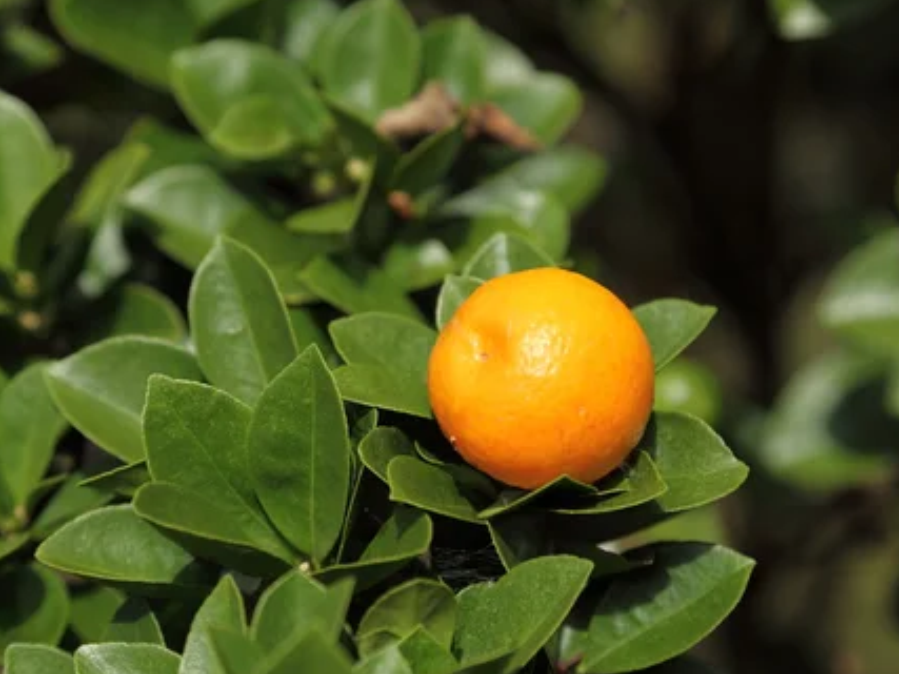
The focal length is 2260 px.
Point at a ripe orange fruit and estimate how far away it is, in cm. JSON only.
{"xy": [542, 378], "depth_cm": 34.4}
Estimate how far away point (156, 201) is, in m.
0.426
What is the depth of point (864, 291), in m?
0.554
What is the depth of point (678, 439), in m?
0.368
